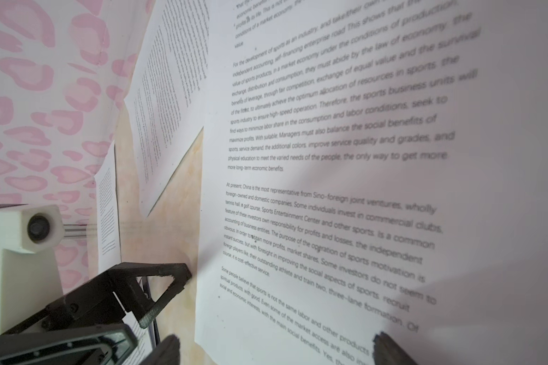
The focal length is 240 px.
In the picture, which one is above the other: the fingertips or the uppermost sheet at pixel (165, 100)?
the uppermost sheet at pixel (165, 100)
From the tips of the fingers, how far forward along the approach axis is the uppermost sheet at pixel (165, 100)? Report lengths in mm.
246 mm
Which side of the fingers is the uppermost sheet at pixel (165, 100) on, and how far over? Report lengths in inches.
5.0 in to the left
